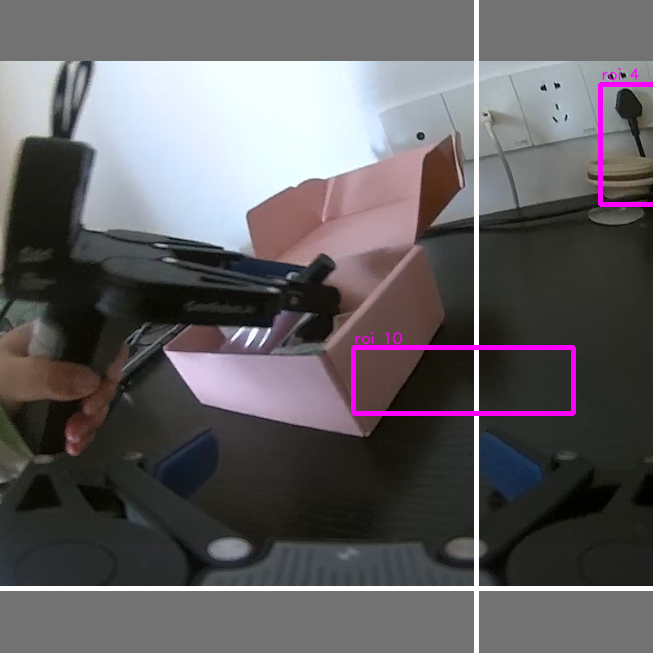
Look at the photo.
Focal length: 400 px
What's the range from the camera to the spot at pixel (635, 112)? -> around 288 millimetres
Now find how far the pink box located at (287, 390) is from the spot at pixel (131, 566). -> around 172 millimetres
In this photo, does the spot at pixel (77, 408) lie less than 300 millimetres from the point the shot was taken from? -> yes
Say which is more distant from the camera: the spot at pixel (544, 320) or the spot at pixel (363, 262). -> the spot at pixel (363, 262)
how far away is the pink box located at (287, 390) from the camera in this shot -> around 220 millimetres
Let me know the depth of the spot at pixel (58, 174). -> around 123 millimetres
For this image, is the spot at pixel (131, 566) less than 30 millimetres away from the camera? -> no
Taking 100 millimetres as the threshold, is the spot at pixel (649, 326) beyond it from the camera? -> yes
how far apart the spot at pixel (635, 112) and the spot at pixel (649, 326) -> around 298 millimetres
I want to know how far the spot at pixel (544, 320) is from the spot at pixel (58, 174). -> around 267 millimetres
